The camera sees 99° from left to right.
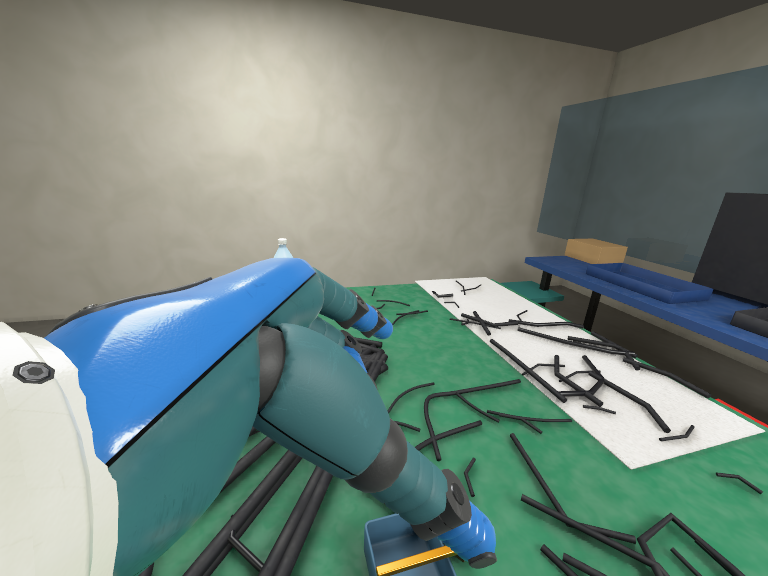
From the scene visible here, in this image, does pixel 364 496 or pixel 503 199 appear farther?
pixel 503 199

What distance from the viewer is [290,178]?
2987 mm

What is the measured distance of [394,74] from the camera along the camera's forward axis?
294.0 centimetres

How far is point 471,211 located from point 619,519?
3.30 meters

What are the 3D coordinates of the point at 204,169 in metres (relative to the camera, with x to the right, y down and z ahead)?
(-1.512, -0.998, 2.775)

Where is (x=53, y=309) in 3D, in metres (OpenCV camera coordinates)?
(-2.817, 0.183, 2.809)

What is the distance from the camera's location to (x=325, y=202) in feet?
10.32

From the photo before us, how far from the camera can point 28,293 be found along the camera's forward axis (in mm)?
2720

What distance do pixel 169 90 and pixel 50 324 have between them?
84.91 inches

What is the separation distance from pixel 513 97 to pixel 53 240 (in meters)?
4.30

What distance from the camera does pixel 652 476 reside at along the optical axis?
2.305 feet

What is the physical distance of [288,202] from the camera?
10.009 ft

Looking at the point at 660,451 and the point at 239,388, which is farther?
the point at 660,451

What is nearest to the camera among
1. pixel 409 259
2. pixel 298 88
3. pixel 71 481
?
pixel 71 481

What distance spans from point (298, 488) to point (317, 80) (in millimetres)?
3062

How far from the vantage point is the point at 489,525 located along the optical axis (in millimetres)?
119

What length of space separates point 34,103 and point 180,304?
359.5 cm

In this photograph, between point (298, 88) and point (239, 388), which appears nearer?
point (239, 388)

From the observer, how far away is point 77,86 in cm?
238.2

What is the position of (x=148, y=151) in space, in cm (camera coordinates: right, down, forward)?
(-187.7, -108.8, 262.7)

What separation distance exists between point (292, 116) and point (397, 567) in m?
3.12

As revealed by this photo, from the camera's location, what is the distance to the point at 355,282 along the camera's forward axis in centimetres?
350.9

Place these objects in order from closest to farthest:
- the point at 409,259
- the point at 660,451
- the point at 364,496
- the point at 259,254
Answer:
1. the point at 364,496
2. the point at 660,451
3. the point at 259,254
4. the point at 409,259
